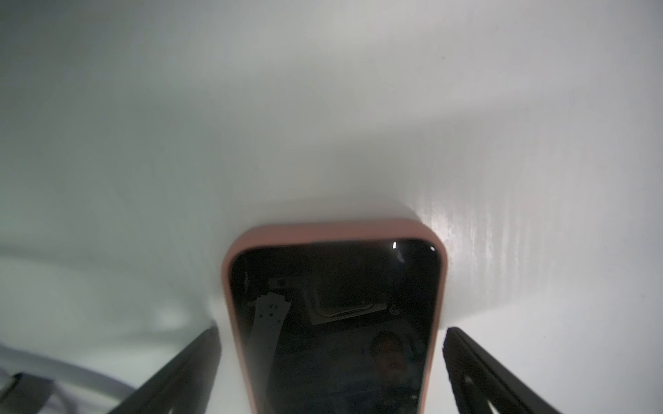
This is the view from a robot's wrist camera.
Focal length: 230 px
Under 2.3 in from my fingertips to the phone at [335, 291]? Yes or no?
Yes.
